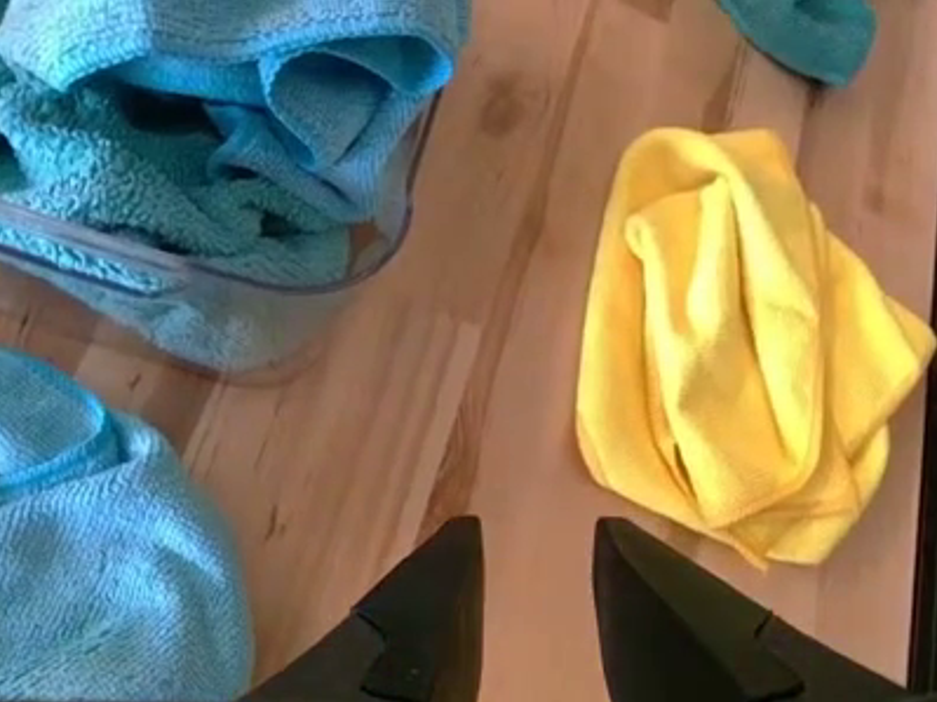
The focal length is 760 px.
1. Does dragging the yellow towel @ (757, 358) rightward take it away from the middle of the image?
yes
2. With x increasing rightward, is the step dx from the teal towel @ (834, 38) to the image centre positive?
no
